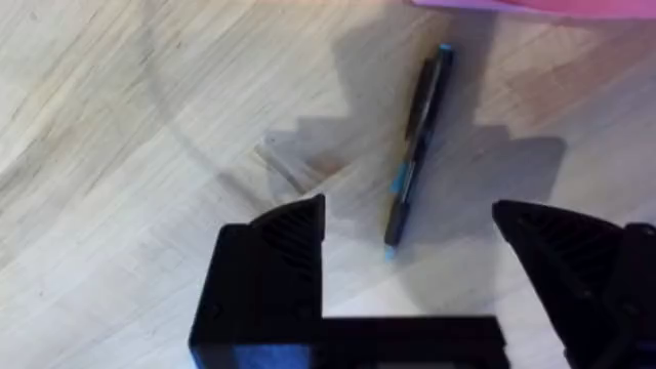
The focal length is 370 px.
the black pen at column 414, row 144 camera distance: 23 centimeters.
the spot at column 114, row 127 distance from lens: 25 centimeters.
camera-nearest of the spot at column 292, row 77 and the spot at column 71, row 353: The spot at column 292, row 77.
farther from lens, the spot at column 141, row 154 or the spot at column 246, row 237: The spot at column 141, row 154.
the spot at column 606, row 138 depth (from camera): 23 centimeters.
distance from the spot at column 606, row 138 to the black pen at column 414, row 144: 12 centimeters.
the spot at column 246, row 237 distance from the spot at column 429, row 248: 16 centimeters.
